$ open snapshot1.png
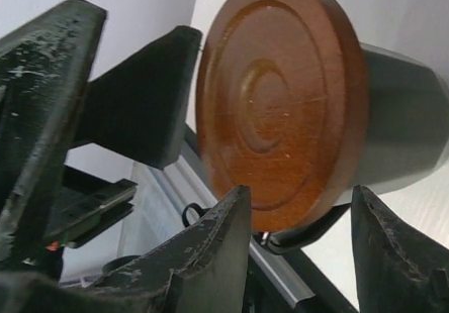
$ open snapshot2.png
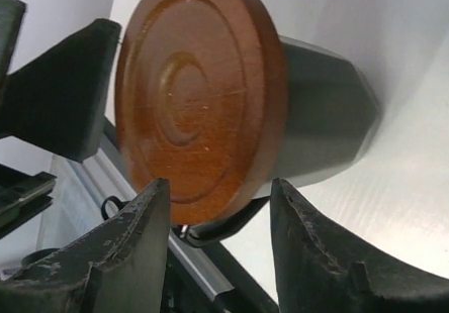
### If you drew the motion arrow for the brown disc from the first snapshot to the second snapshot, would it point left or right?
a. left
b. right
a. left

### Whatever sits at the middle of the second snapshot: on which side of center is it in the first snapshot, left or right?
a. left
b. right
b. right

